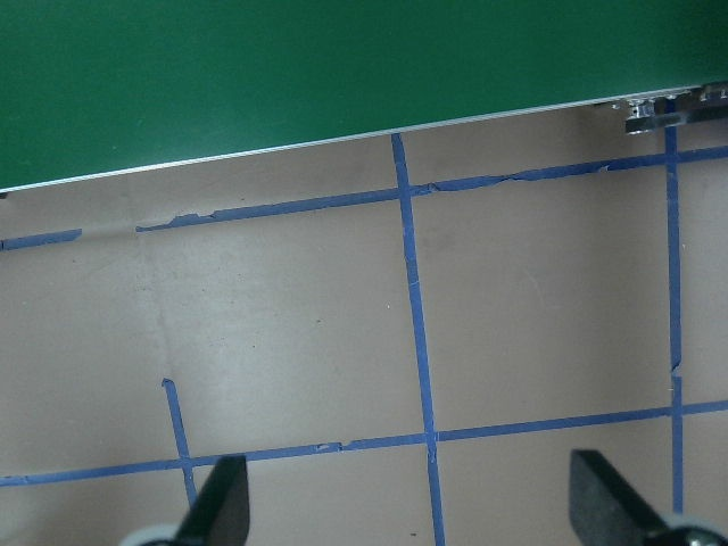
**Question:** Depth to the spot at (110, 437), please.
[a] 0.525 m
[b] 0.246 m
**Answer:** a

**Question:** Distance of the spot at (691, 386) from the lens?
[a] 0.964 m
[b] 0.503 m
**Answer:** b

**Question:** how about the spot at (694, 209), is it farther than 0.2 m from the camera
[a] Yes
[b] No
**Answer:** a

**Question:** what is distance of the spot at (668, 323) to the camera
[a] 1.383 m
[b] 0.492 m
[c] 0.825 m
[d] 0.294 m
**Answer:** b

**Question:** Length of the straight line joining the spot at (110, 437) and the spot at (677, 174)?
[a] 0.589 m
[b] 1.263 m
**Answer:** a

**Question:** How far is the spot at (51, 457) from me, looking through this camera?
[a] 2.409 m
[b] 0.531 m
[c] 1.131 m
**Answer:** b

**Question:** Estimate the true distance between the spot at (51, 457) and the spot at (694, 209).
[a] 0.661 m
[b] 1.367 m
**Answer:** a

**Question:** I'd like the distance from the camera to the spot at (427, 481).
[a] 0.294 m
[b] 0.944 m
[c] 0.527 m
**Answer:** c

